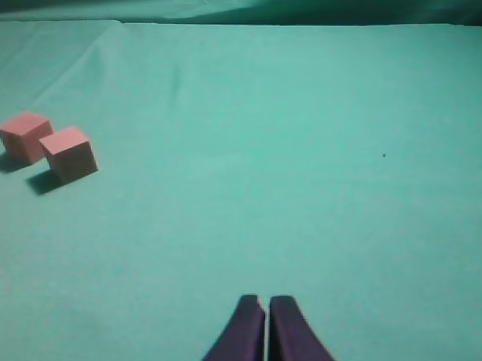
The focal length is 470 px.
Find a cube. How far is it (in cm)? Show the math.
Location: (21, 134)
Opposite edges: (5, 149), (51, 126)
Size in the image = sqrt((51 - 5)^2 + (149 - 126)^2) = 51 px
Real size ≈ 4.2 cm
Distance = focal length * real size / size in the image = 470 * 4.2 / 51 = 38.7 cm
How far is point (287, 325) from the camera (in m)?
0.098
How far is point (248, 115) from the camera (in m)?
0.446
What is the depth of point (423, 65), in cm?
53.5
